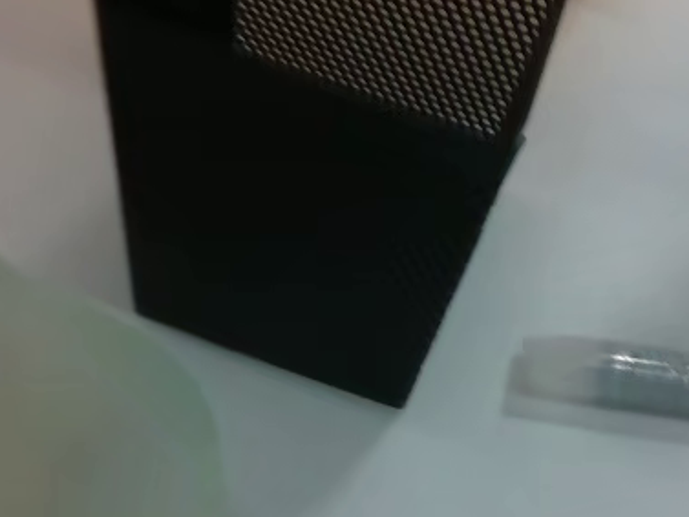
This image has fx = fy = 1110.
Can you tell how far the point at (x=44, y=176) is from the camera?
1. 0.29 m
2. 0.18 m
1
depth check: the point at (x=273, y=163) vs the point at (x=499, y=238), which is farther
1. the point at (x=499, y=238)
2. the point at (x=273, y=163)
1
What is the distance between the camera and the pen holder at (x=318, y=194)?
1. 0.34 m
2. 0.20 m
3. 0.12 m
2
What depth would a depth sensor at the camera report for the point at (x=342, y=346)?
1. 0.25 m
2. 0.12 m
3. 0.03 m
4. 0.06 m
1
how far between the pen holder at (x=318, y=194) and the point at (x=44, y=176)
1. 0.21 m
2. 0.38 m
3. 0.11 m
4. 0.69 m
3
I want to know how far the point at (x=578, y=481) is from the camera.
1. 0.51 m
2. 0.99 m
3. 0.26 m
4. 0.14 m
3
